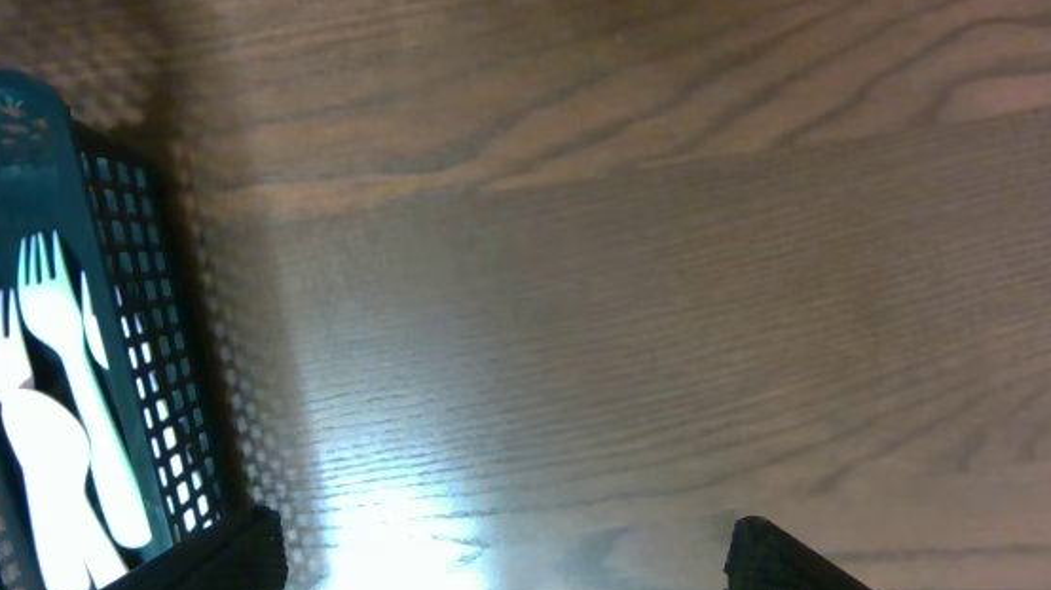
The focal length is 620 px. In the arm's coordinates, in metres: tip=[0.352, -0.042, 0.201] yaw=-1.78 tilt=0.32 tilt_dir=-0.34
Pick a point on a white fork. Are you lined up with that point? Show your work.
White fork: at (44, 287)
Where the gripper would land: (484, 355)
Offset right in the picture ≈ -0.205 m
Offset up in the picture ≈ 0.034 m
Picture right, in the arm's axes = (cos(yaw), sin(yaw)) = (cos(-1.78), sin(-1.78)) = (-0.208, -0.978)
Picture up, in the arm's axes = (-sin(yaw), cos(yaw)) = (0.978, -0.208)
Move = offset right × picture right + offset up × picture up = -0.205 × (-0.208, -0.978) + 0.034 × (0.978, -0.208) = (0.076, 0.193) m
Goal = tip + move = (0.352, -0.042) + (0.076, 0.193) = (0.428, 0.151) m
Length of the move = √(0.076² + 0.193²) = 0.207 m
Lined up (within 0.02 m)? 0.207 ≥ 0.02, so no
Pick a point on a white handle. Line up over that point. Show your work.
White handle: at (116, 484)
Where the gripper would land: (484, 355)
Offset right in the picture ≈ -0.181 m
Offset up in the picture ≈ -0.062 m
Picture right, in the arm's axes = (cos(yaw), sin(yaw)) = (cos(-1.78), sin(-1.78)) = (-0.208, -0.978)
Picture up, in the arm's axes = (-sin(yaw), cos(yaw)) = (0.978, -0.208)
Move = offset right × picture right + offset up × picture up = -0.181 × (-0.208, -0.978) + (-0.062) × (0.978, -0.208) = (-0.023, 0.190) m
Goal = tip + move = (0.352, -0.042) + (-0.023, 0.190) = (0.329, 0.148) m
Length of the move = √((-0.023)² + 0.190²) = 0.191 m
Lined up before the move (within 0.02 m)? 0.191 ≥ 0.02, so no
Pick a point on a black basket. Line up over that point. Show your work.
Black basket: at (10, 173)
Where the gripper would land: (484, 355)
Offset right in the picture ≈ -0.221 m
Offset up in the picture ≈ 0.087 m
Picture right, in the arm's axes = (cos(yaw), sin(yaw)) = (cos(-1.78), sin(-1.78)) = (-0.208, -0.978)
Picture up, in the arm's axes = (-sin(yaw), cos(yaw)) = (0.978, -0.208)
Move = offset right × picture right + offset up × picture up = -0.221 × (-0.208, -0.978) + 0.087 × (0.978, -0.208) = (0.131, 0.198) m
Goal = tip + move = (0.352, -0.042) + (0.131, 0.198) = (0.483, 0.156) m
Length of the move = √(0.131² + 0.198²) = 0.237 m
Lined up before the move (within 0.02 m)? 0.237 ≥ 0.02, so no
